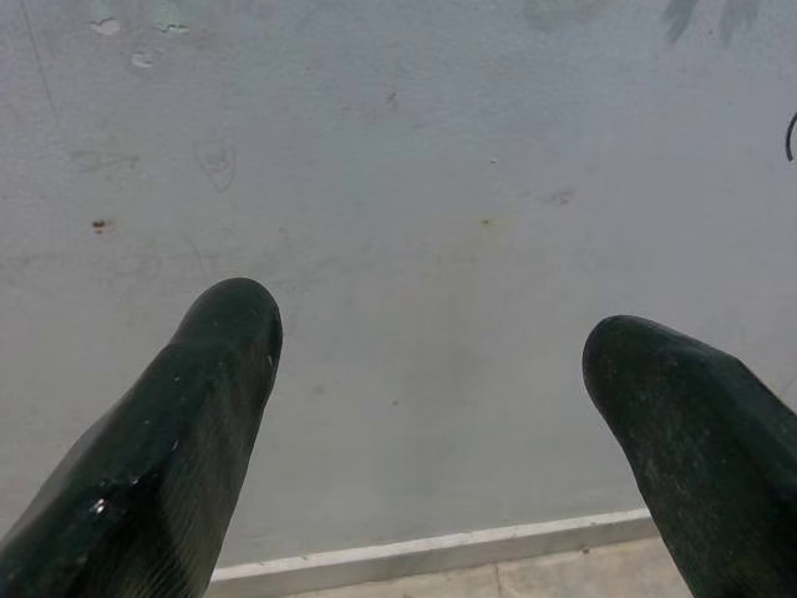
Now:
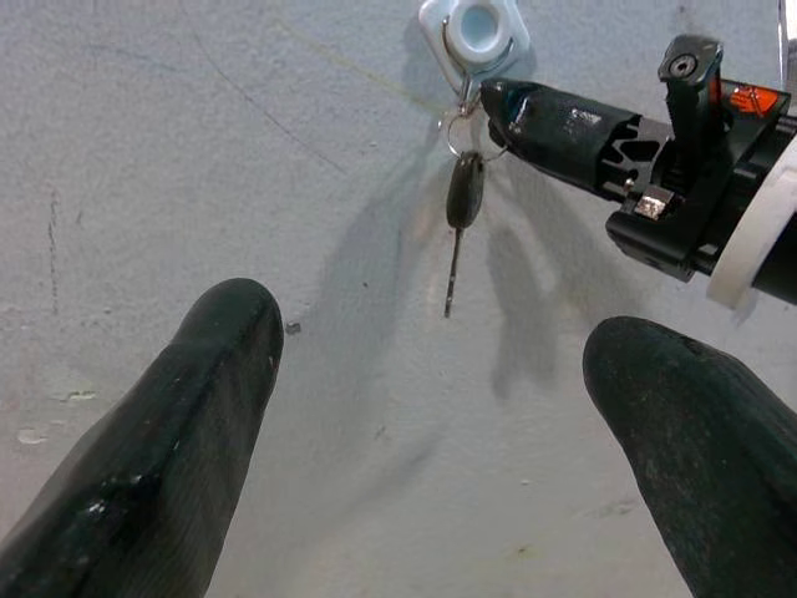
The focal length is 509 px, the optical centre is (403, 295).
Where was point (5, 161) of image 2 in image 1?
out of view
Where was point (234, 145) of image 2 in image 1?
out of view
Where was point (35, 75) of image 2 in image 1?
out of view
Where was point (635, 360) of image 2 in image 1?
on the gripper
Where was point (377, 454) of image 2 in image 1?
[383, 120]
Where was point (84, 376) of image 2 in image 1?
[177, 22]
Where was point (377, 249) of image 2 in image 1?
out of view
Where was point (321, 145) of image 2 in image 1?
out of view
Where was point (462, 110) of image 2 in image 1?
out of view
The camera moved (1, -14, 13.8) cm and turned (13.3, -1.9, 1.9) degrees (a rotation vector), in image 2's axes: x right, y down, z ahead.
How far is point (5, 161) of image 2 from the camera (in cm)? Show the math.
Same point in image 1: out of view, so can't triangulate
Depth by eye ≈ 21.3 cm
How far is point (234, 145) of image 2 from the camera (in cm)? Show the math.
Same point in image 1: out of view, so can't triangulate
Depth by eye ≈ 22.9 cm
